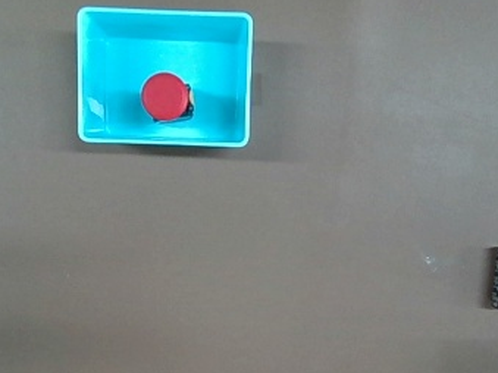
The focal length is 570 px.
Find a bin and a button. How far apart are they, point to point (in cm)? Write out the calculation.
Bin: at (93, 74), depth ≈ 49.6 cm
Button: at (165, 96), depth ≈ 46.6 cm
Offset across the image ≈ 7.2 cm
Depth offset = 49.6 - 46.6 = 3.0 cm
Distance = √(offset across the image² + depth offset²) = √(7.2² + 3.0²) = 7.8 cm
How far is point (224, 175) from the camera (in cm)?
55.5
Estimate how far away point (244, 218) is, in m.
0.562
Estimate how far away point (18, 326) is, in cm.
57.9
